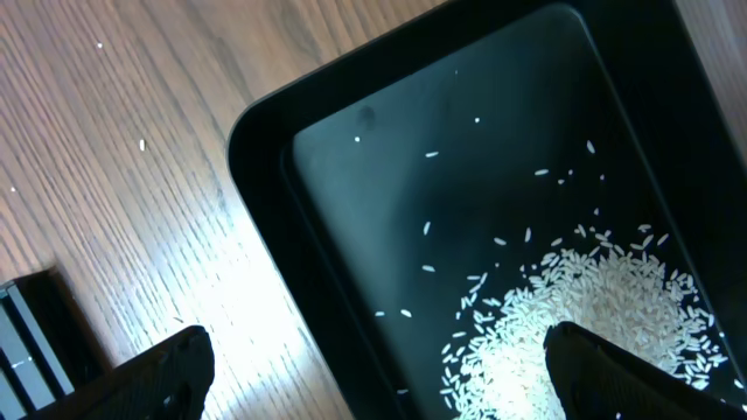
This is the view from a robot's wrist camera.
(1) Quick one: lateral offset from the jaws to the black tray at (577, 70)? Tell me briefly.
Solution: That's 97 millimetres to the right.
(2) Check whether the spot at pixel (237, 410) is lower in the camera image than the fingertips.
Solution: Yes.
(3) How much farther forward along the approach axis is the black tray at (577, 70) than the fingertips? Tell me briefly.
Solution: Still 122 millimetres.
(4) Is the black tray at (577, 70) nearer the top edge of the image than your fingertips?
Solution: Yes.
